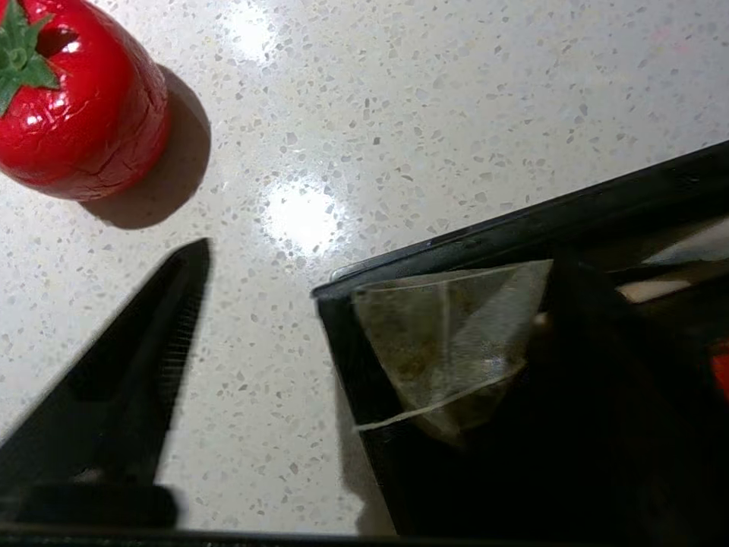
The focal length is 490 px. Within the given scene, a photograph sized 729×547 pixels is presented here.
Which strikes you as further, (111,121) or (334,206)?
(334,206)

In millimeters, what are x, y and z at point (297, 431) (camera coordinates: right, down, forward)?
(-29, 68, 207)

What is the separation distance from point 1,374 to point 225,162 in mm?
150

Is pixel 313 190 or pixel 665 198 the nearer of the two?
pixel 665 198

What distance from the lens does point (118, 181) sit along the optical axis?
7.60 inches

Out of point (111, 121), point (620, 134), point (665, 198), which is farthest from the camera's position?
point (620, 134)

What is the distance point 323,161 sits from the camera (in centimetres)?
21.4

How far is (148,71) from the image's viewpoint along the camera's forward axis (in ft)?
0.613

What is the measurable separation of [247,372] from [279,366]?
0.048 feet

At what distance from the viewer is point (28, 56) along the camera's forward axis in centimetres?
16.3

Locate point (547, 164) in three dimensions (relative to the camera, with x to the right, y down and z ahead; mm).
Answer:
(75, -45, 205)

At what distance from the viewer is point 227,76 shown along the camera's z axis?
222 mm

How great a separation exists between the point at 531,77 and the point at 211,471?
218 mm

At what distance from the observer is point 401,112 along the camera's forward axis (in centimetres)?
21.2

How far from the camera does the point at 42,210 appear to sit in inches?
8.96

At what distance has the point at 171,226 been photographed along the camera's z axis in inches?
8.65

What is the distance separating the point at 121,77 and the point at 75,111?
0.021 metres
